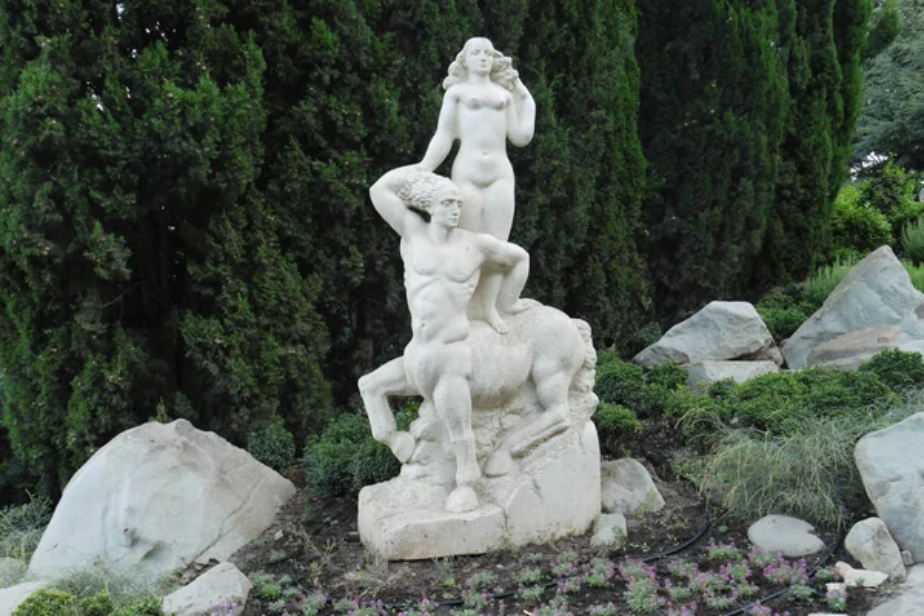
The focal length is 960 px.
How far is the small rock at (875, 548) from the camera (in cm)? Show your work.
Opposite edges: (859, 520), (895, 580)
Actual span ≈ 32.8 cm
Apparent span = √((895 - 859)² + (580 - 520)²) = 70 px
Distance from the camera = focal length · actual span / apparent span = 960 · 32.8 / 70 = 449.8 cm
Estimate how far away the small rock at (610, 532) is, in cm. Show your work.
Opposite edges: (592, 530), (627, 530)
Actual span ≈ 18.4 cm
Apparent span = 627 - 592 = 35 px
Distance from the camera = focal length · actual span / apparent span = 960 · 18.4 / 35 = 504.7 cm
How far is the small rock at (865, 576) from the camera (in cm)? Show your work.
Opposite edges: (834, 567), (887, 581)
Actual span ≈ 24.9 cm
Apparent span = √((887 - 834)² + (581 - 567)²) = 55 px
Distance from the camera = focal length · actual span / apparent span = 960 · 24.9 / 55 = 434.6 cm
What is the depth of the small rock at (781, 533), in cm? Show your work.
Opposite edges: (747, 529), (824, 546)
Actual span ≈ 40.1 cm
Apparent span = √((824 - 747)² + (546 - 529)²) = 79 px
Distance from the camera = focal length · actual span / apparent span = 960 · 40.1 / 79 = 487.3 cm
